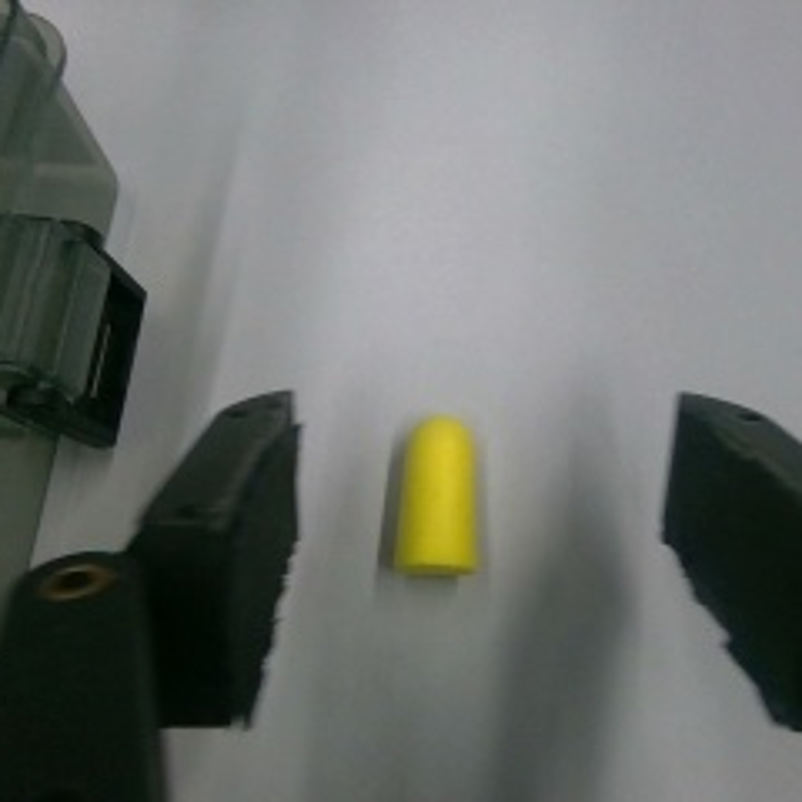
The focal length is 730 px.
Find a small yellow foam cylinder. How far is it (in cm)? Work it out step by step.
Position in the image: (436, 496)
Edges: (437, 419), (437, 573)
Size in pixels = 573 - 419 = 154 px
Actual size ≈ 2.3 cm
Depth = focal length × actual size / size in pixels = 730 × 2.3 / 154 = 10.9 cm
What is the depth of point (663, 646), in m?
0.114
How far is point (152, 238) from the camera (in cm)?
13.1
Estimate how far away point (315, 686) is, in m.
0.111
